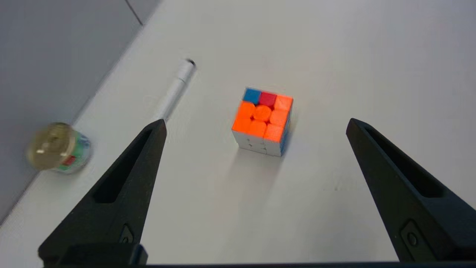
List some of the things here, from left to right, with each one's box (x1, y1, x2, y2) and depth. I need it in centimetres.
white marker pen: [151, 59, 196, 122]; 34.9 cm
rubik's cube: [232, 88, 293, 156]; 25.9 cm

